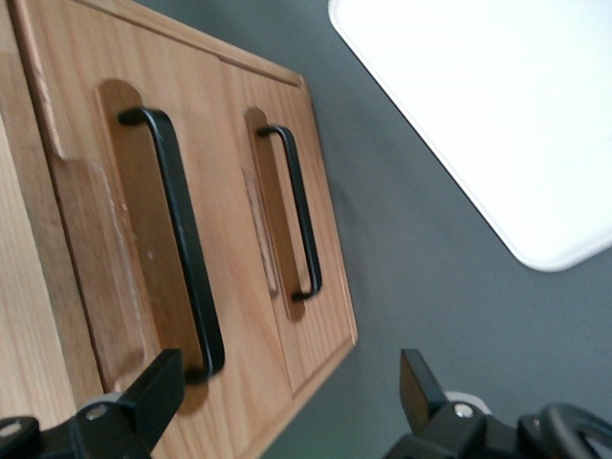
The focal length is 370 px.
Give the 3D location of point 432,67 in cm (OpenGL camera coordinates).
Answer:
(13.0, 17.3, -38.9)

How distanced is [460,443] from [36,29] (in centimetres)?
25.3

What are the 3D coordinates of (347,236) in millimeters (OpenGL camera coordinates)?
(47, -9, -470)

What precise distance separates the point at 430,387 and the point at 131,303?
0.563ft

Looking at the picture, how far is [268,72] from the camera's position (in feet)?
1.267

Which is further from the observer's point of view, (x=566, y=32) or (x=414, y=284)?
(x=414, y=284)

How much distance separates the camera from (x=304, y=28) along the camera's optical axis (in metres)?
0.451

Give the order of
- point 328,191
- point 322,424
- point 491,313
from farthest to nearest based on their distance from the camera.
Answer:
point 322,424 → point 328,191 → point 491,313

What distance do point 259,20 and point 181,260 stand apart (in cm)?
39.2

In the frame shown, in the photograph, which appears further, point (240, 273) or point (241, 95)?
point (241, 95)

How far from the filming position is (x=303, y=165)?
16.50 inches

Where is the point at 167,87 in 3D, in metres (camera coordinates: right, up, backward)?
(-0.101, 0.101, -0.258)

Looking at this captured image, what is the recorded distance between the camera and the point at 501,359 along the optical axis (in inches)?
15.93

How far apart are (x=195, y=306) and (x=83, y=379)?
6.5 cm

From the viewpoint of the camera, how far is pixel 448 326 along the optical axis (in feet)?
1.400

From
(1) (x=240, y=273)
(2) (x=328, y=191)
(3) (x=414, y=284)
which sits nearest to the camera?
(1) (x=240, y=273)

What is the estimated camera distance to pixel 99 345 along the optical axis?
0.629ft

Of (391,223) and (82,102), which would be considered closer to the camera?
(82,102)

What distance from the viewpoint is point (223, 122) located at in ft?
1.005

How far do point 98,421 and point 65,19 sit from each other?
0.213 m

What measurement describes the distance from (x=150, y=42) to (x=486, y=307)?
402 millimetres

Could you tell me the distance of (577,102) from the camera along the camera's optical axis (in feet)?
1.103

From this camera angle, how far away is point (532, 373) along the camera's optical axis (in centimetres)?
39.2
